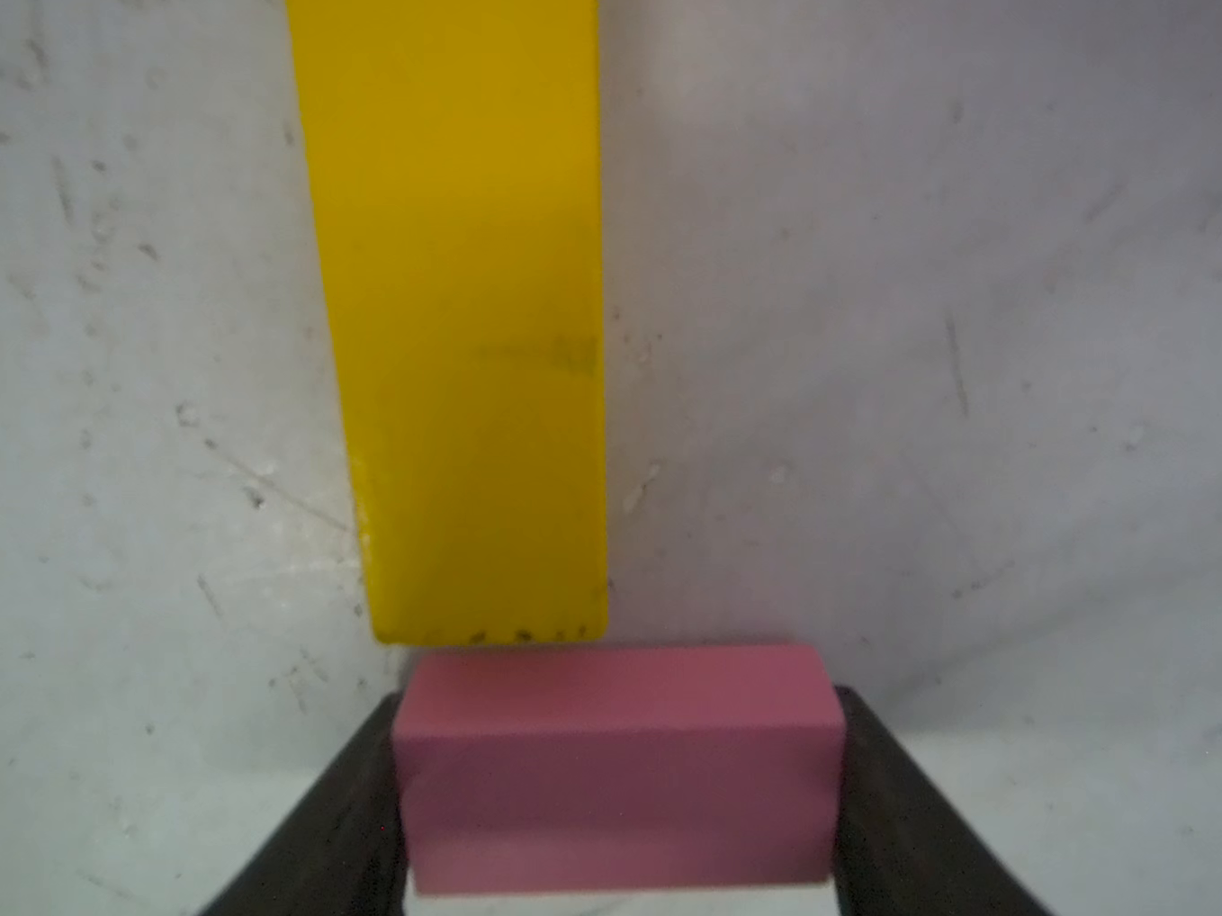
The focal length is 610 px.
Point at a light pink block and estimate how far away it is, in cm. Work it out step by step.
Position in the image: (586, 767)
Edge pixels: (398, 774), (840, 762)
Apparent size = sqrt((840 - 398)**2 + (774 - 762)**2) = 442 px
Physical size ~ 6.0 cm
Distance = focal length * physical size / apparent size = 610 * 6.0 / 442 = 8.3 cm
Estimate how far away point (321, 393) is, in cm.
8.3
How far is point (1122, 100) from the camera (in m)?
0.08
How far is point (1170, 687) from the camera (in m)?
0.10
